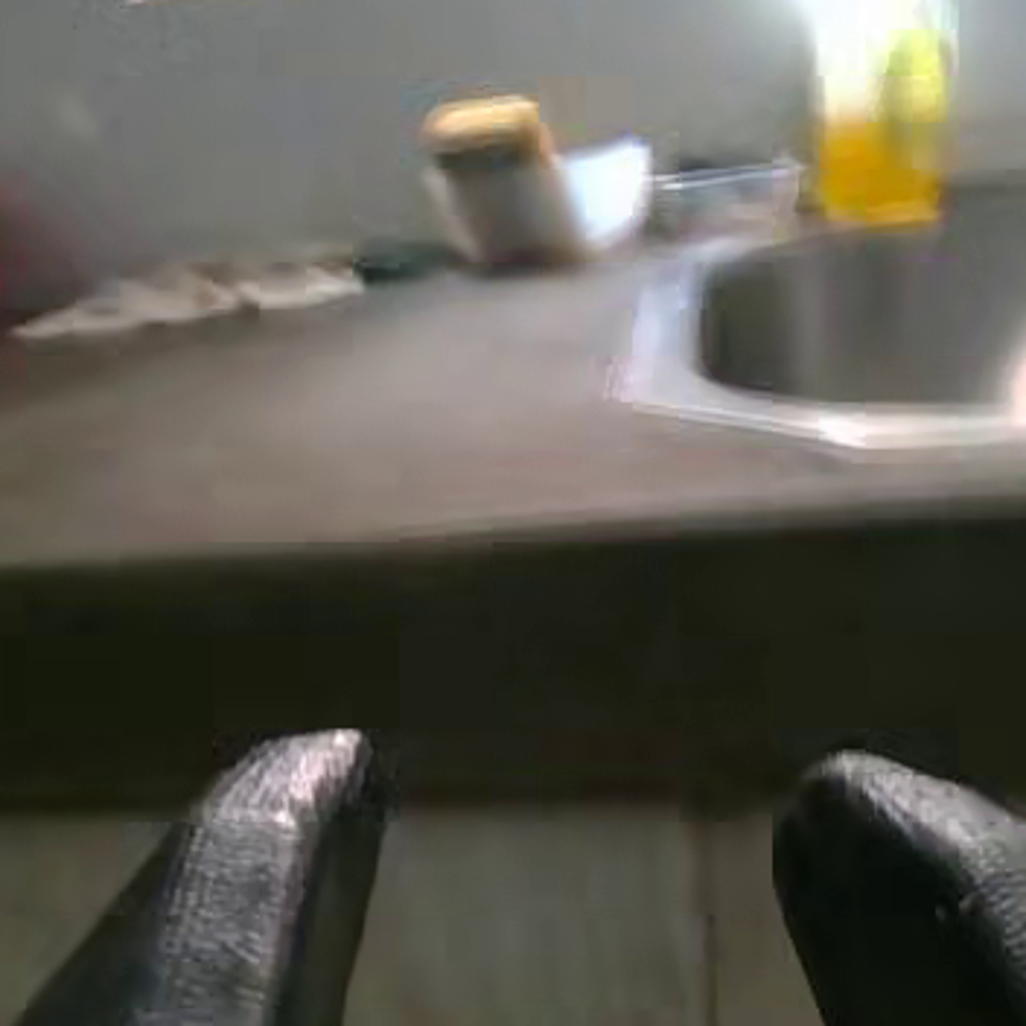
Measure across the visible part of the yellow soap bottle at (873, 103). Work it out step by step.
Real span ≈ 7.4 cm
Edges: (817, 103), (945, 103)
Span in the image = 945 − 817 = 128 px
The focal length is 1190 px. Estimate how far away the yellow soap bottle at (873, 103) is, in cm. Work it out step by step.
Depth = focal length × real span / span in the image = 1190 × 7.4 / 128 = 68.8 cm
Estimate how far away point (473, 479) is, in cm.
32.7
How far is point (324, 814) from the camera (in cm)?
8.0
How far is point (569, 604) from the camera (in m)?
0.29
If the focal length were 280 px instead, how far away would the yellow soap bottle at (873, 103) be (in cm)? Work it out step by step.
Depth = focal length × real span / span in the image = 280 × 7.4 / 128 = 16.2 cm
